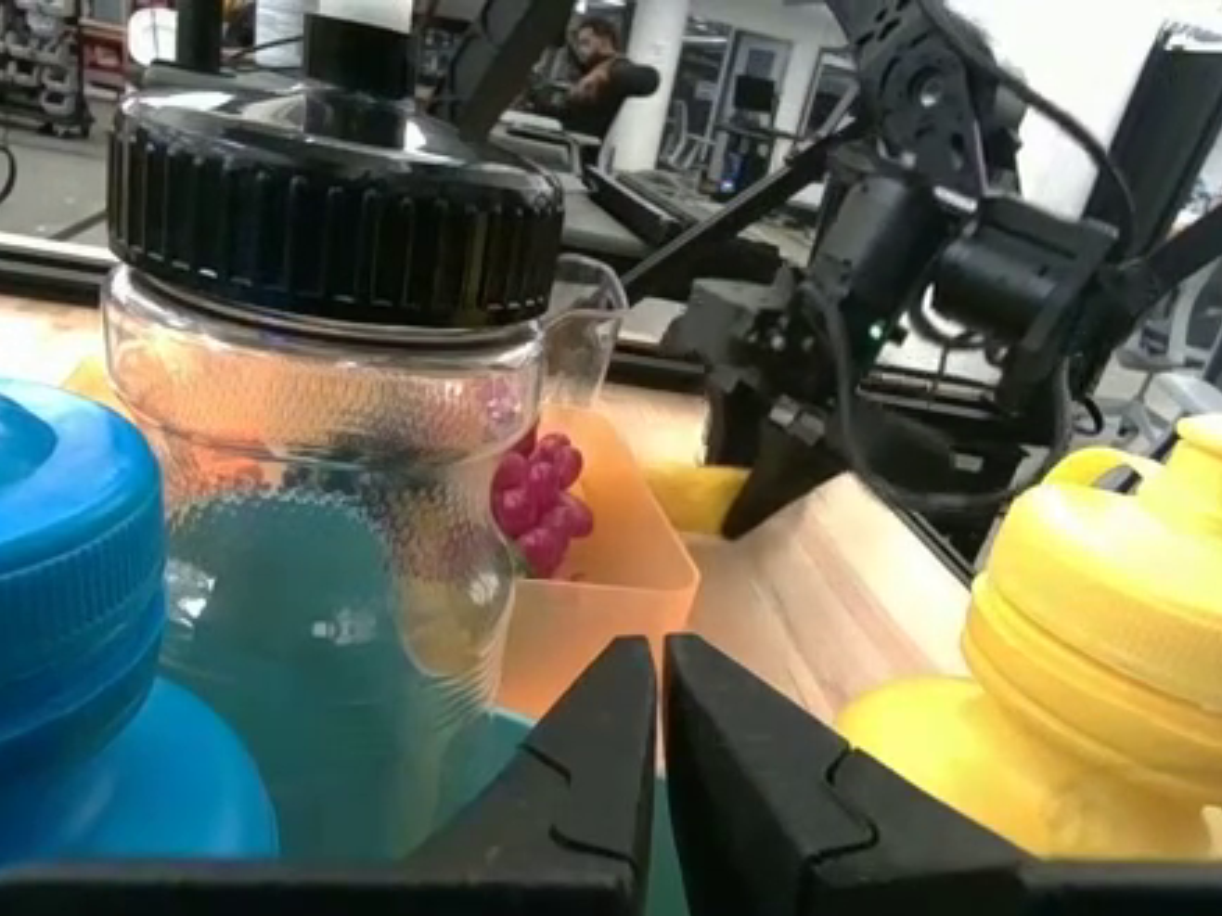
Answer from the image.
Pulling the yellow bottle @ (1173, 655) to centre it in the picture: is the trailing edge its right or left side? right
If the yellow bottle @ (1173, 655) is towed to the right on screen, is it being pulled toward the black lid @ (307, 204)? no
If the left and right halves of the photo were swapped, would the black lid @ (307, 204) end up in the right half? yes
